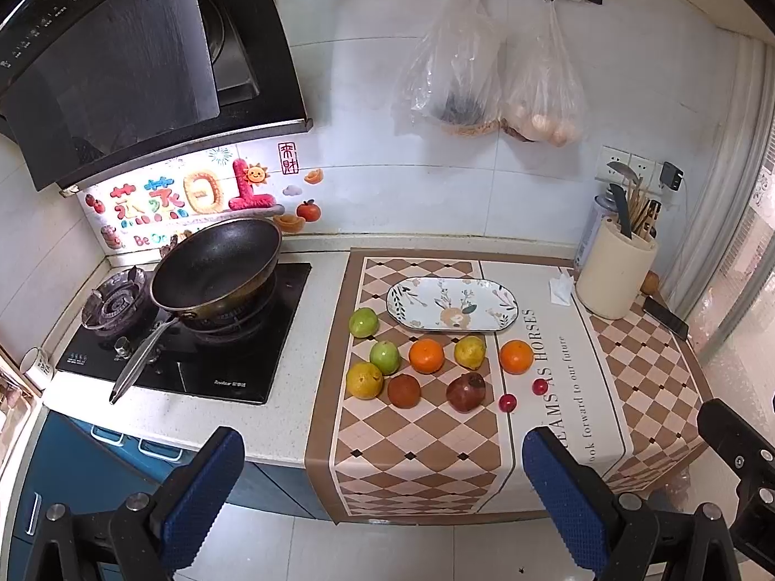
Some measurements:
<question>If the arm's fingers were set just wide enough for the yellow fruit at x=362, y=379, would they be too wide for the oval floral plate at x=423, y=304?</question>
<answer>no</answer>
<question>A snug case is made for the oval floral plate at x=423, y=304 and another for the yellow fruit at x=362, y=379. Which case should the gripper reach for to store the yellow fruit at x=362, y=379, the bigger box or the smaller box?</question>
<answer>the smaller box</answer>
